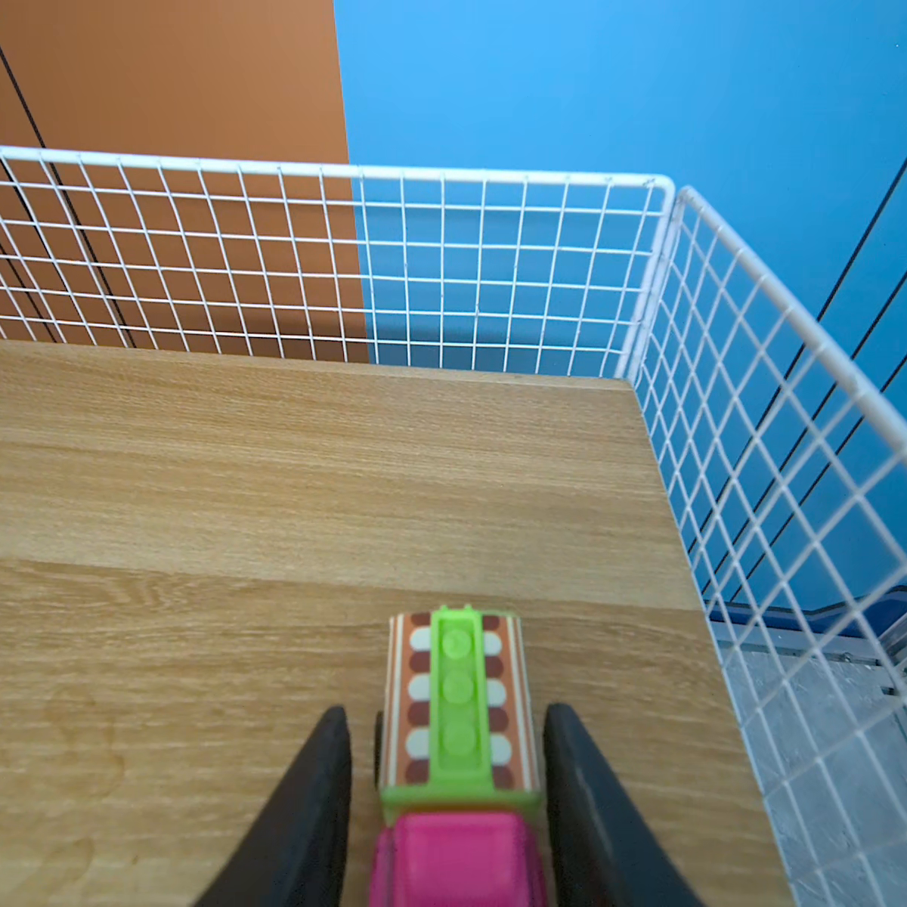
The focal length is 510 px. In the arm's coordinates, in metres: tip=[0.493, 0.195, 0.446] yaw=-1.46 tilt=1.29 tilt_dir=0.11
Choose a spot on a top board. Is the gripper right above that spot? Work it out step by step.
Top board: pixel (209, 486)
Spot straight below the gripper: (440, 728)
Gap right in the image ≈ -0.072 m
Gap up in the image ≈ 0.071 m
Image right, in the arm's axes = (cos(yaw), sin(yaw)) = (cos(-1.46), sin(-1.46)) = (0.111, -0.994)
Image up, in the arm's axes = (-sin(yaw), cos(yaw)) = (0.994, 0.111)
Move = gap right × image right + gap up × image up = -0.072 × (0.111, -0.994) + 0.071 × (0.994, 0.111) = (0.063, 0.079) m
New position = tip + move = (0.493, 0.195) + (0.063, 0.079) = (0.556, 0.274) m
Length of the move = √(0.063² + 0.079²) = 0.101 m
Lined up (within 0.02 m)? 0.101 ≥ 0.02, so no
